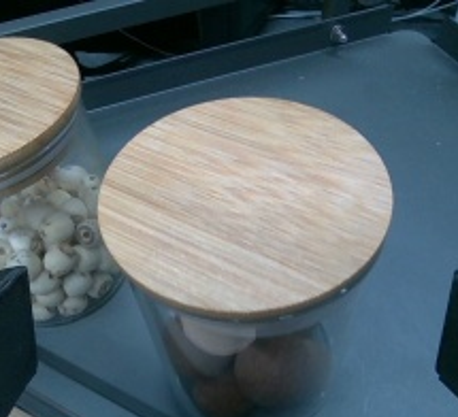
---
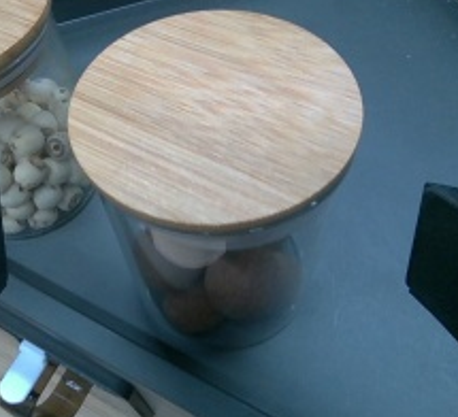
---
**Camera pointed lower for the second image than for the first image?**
Yes.

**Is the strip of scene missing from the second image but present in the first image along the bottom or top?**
Top.

